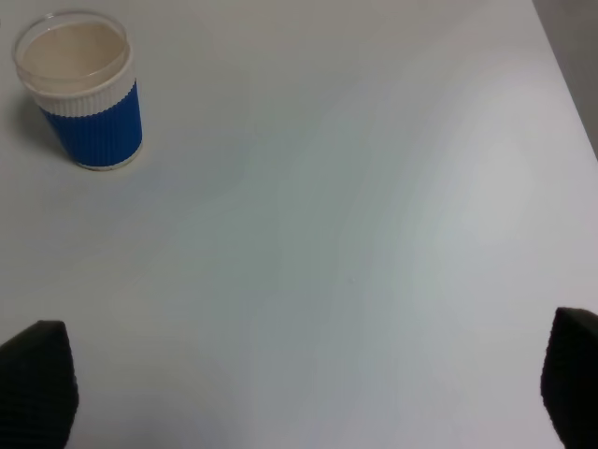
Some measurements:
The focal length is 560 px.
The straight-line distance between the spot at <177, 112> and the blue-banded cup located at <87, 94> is 117mm.
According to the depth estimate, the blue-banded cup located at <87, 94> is 364mm from the camera.
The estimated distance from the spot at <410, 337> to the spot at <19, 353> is 294mm.
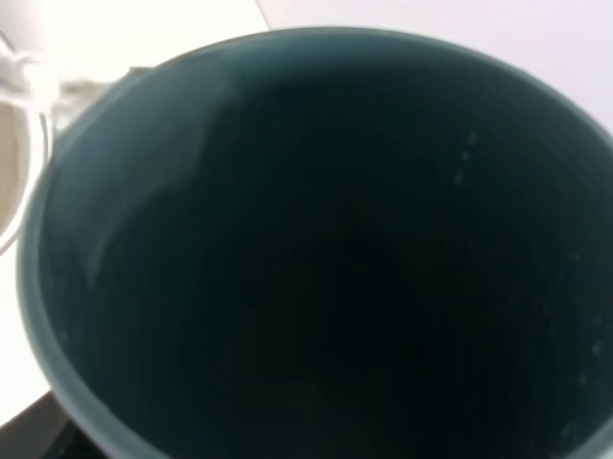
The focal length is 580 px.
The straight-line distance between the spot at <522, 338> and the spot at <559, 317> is 13mm.
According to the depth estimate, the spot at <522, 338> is 119mm from the camera.
